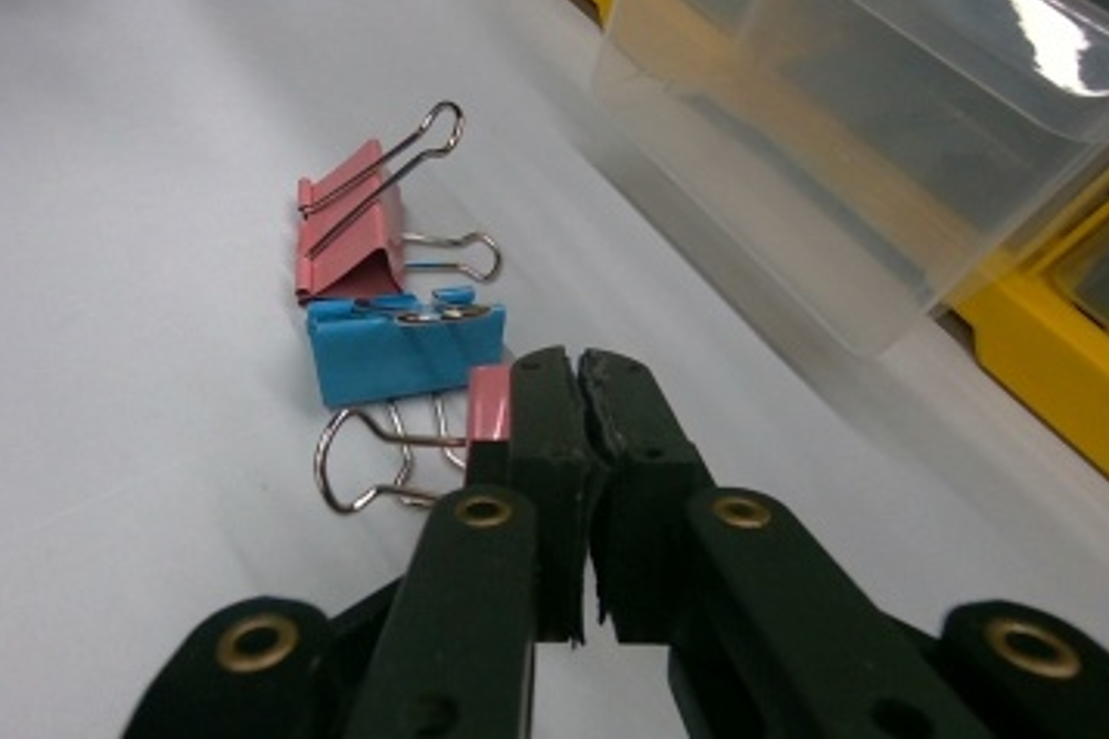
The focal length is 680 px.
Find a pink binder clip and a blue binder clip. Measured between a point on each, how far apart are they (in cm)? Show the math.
Pink binder clip: at (352, 265), depth ≈ 15.9 cm
Blue binder clip: at (396, 346), depth ≈ 14.5 cm
Gap across the image ≈ 2.3 cm
Depth gap = 15.9 − 14.5 = 1.4 cm
Straight-line distance = √(gap across the image² + depth gap²) = √(2.3² + 1.4²) = 2.7 cm
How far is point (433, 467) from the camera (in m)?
0.15
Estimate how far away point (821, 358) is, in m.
0.20
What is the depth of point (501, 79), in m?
0.25
